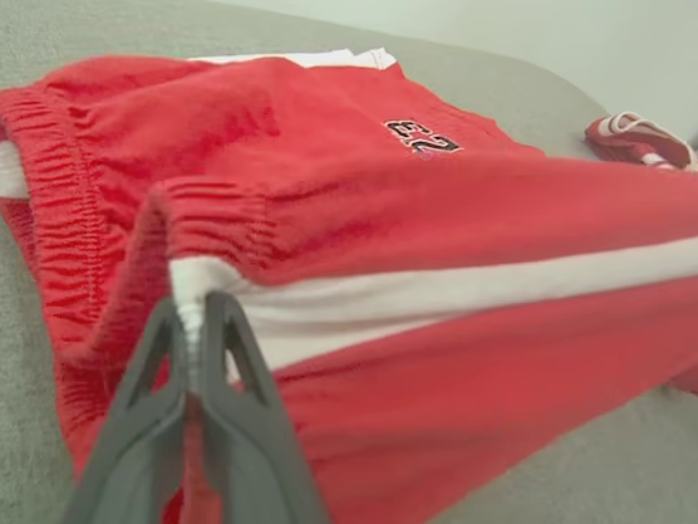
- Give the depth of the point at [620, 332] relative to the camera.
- 17.0 cm.
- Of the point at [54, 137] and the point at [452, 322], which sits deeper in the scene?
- The point at [54, 137].
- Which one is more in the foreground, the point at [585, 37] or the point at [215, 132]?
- The point at [215, 132].
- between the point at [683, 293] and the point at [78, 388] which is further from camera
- The point at [683, 293].
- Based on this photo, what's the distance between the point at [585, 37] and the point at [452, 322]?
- 92.9 cm.
